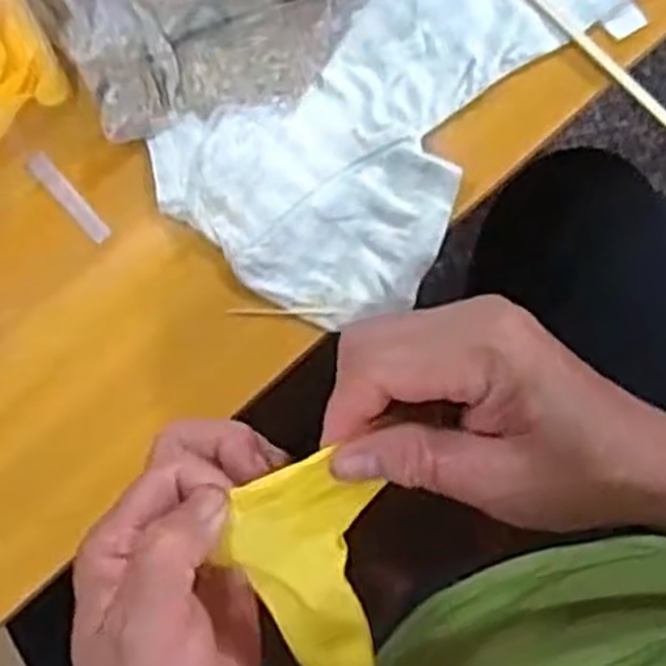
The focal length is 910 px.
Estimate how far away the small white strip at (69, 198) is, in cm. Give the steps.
Endpoints: (30, 155), (108, 240)
Real size ≈ 5.9 cm
Size in the image = √((108 − 30)² + (240 − 155)²) = 115 px
Depth = focal length × real size ÷ size in the image = 910 × 5.9 ÷ 115 = 46.7 cm
